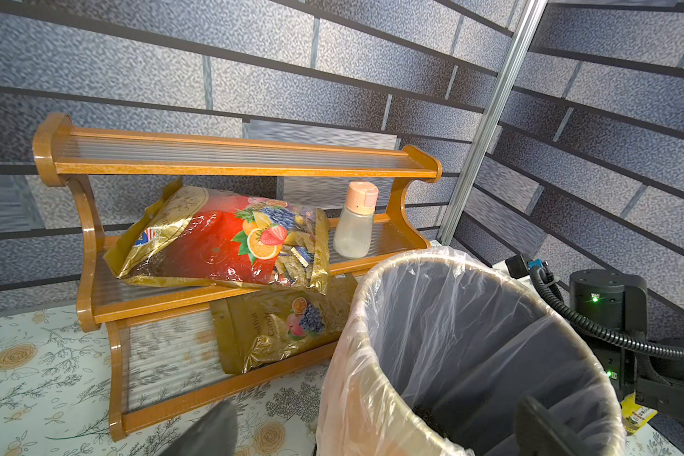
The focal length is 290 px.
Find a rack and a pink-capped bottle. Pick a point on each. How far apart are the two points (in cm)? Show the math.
Rack: pixel (75, 153), depth: about 26.4 cm
Pink-capped bottle: pixel (355, 227), depth: about 46.2 cm
Difference in the image plane: about 25.2 cm
Depth difference = 46.2 - 26.4 = 19.8 cm
Distance = sqrt(difference in the image plane^2 + depth difference^2) = sqrt(25.2^2 + 19.8^2) = 32.0 cm
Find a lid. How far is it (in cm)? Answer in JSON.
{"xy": [363, 192], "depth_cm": 43.4}
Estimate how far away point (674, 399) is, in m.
0.271
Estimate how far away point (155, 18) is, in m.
0.374
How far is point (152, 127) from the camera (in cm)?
43.0
